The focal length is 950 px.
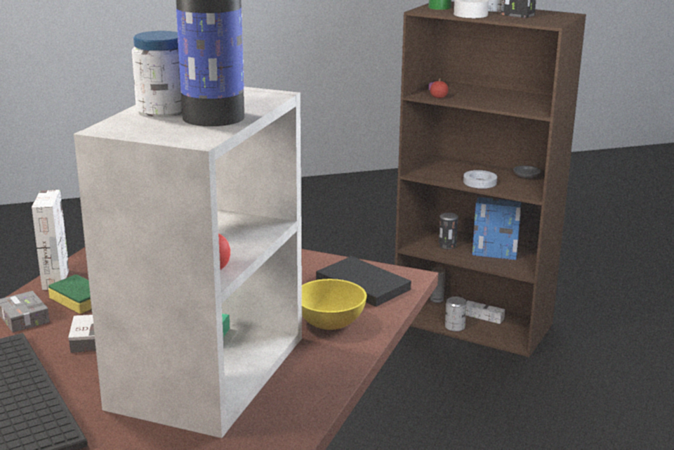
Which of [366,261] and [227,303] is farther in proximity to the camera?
[366,261]

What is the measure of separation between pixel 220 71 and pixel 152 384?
467 mm

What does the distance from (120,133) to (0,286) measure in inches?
109.76

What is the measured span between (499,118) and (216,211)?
2.30 metres

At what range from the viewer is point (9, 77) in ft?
14.55

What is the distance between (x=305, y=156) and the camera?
16.443 ft

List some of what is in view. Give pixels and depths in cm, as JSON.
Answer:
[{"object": "jar", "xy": [157, 74], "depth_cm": 132.0}, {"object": "bowl", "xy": [331, 301], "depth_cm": 173.8}]

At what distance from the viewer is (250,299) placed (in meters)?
1.64

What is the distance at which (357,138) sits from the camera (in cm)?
505.9

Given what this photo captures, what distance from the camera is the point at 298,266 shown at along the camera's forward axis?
1579 mm

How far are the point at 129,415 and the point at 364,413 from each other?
167.3cm

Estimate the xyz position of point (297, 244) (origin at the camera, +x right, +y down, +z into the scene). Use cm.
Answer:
(-6.5, 3.2, 156.1)

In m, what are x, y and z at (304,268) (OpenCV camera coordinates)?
(-0.066, 0.087, 1.909)

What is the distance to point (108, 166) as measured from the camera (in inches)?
50.07

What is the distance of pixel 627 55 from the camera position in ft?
17.52

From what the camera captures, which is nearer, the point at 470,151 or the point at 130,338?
the point at 130,338

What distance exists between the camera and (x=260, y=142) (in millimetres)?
1515

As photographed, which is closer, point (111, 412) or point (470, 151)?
point (111, 412)
